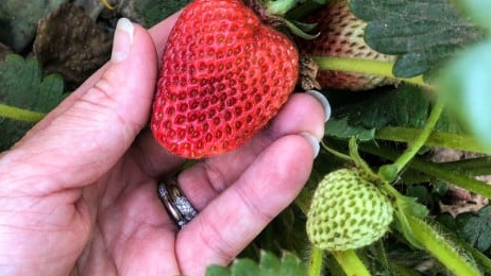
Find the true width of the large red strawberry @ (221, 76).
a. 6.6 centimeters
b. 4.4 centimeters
b
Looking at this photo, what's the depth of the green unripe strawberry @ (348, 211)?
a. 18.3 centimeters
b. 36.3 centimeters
b
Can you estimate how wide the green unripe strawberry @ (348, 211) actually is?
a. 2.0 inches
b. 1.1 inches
b
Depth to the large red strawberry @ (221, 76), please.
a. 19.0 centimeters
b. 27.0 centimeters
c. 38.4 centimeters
c
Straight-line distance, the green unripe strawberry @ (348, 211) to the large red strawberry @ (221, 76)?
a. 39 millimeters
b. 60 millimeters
b
